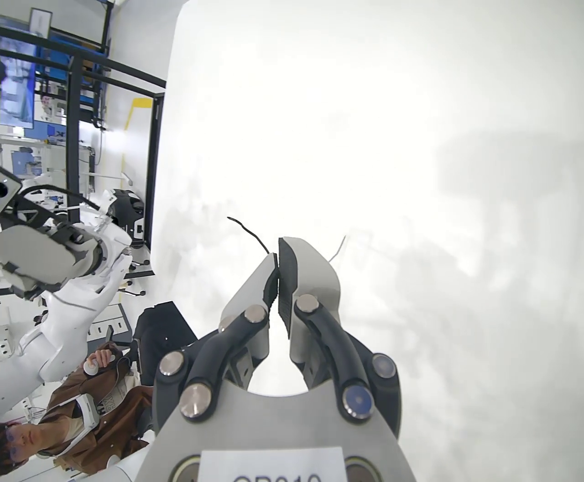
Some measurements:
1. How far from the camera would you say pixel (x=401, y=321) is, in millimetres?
175
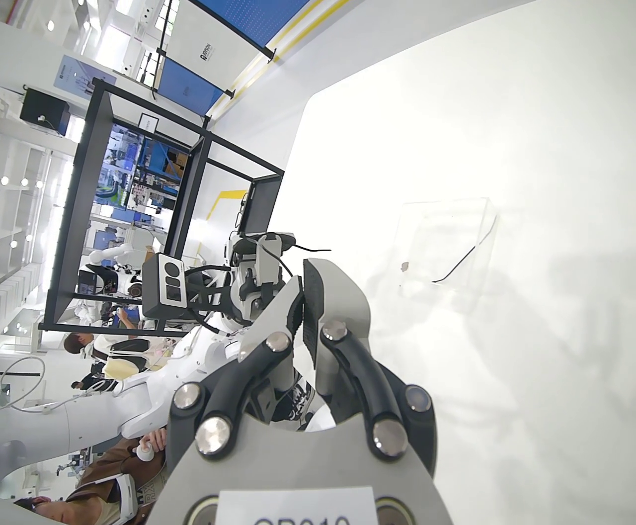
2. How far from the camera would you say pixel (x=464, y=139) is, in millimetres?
290
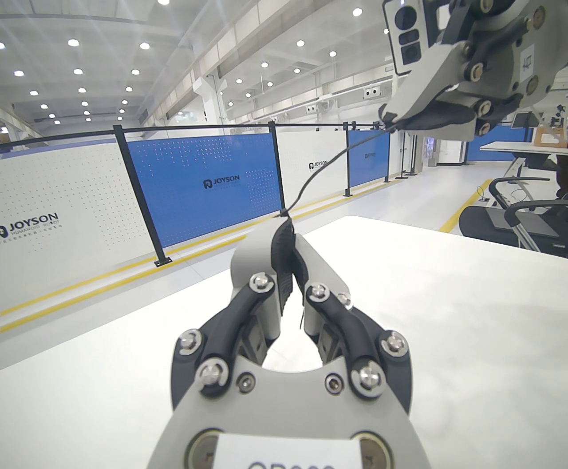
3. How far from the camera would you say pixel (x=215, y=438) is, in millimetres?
50
